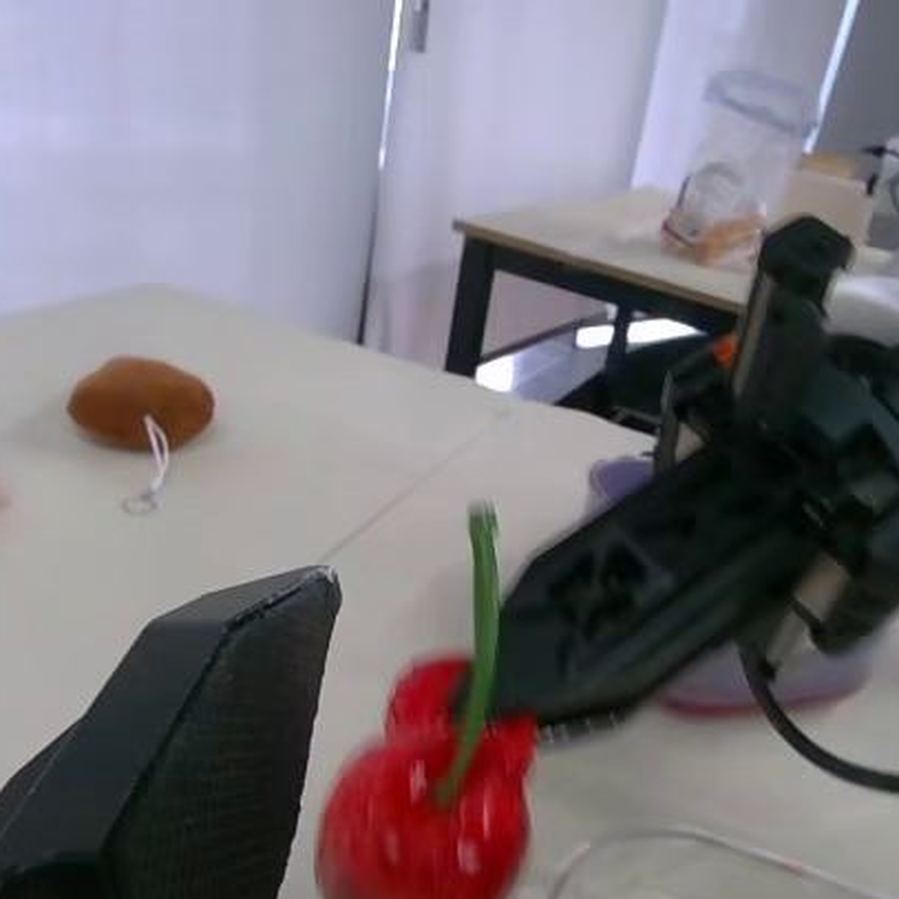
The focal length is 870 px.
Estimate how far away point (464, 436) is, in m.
0.661
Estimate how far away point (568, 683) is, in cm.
13.2
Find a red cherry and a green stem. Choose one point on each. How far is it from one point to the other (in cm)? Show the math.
Red cherry: pixel (414, 871), depth ≈ 11.3 cm
Green stem: pixel (478, 727), depth ≈ 12.4 cm
Offset across the image ≈ 1.8 cm
Depth offset = 12.4 − 11.3 = 1.1 cm
Total distance = √(offset across the image² + depth offset²) = √(1.8² + 1.1²) = 2.1 cm
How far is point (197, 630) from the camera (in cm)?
7.4
